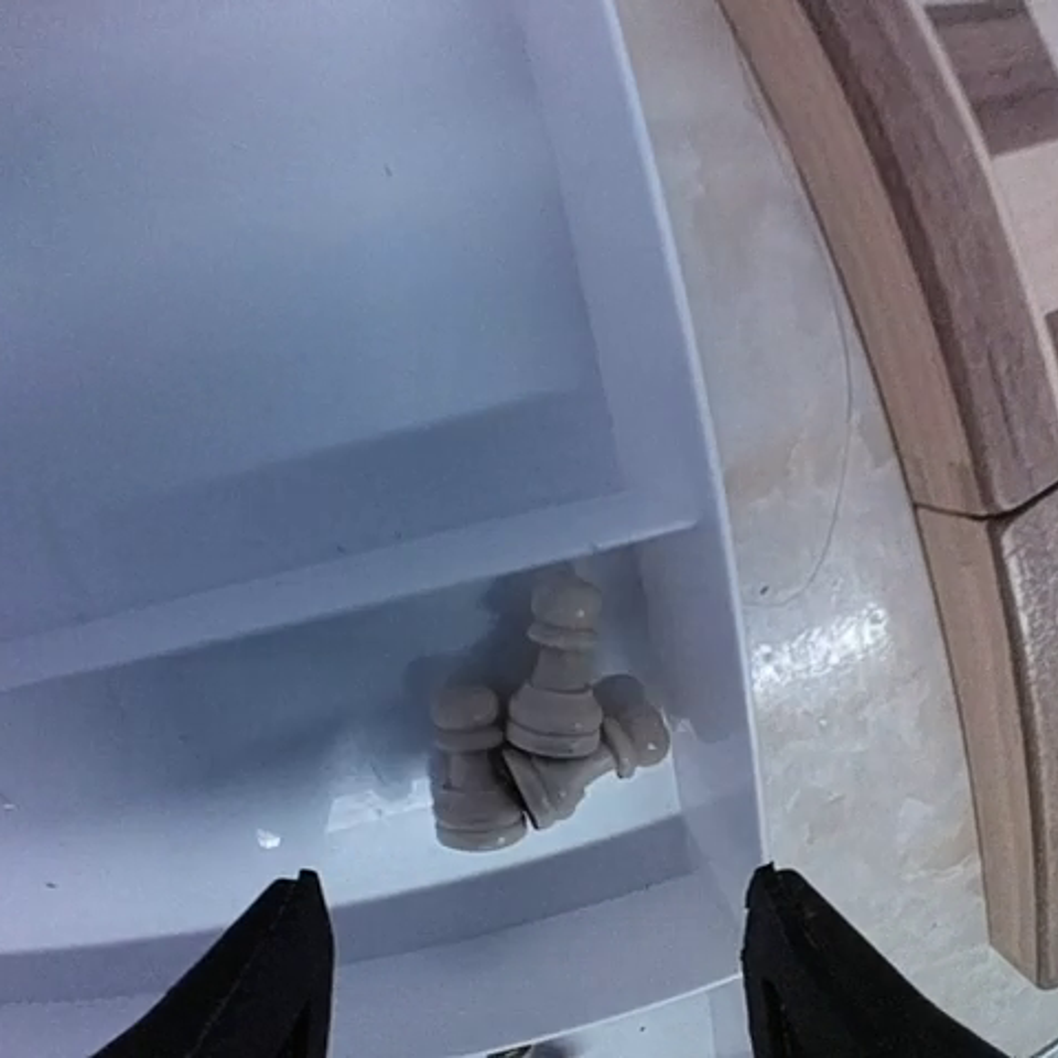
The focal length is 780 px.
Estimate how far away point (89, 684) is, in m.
0.12
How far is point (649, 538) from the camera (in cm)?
12.6
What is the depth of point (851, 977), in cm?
6.5
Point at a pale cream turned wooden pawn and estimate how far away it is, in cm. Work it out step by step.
Location: (554, 715)
Endpoints: (554, 574), (554, 757)
Size in pixels = 757 - 574 = 183 px
Real size ~ 3.0 cm
Depth = focal length * real size / size in pixels = 780 * 3.0 / 183 = 12.8 cm
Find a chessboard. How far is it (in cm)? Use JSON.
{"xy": [1015, 159], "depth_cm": 10.9}
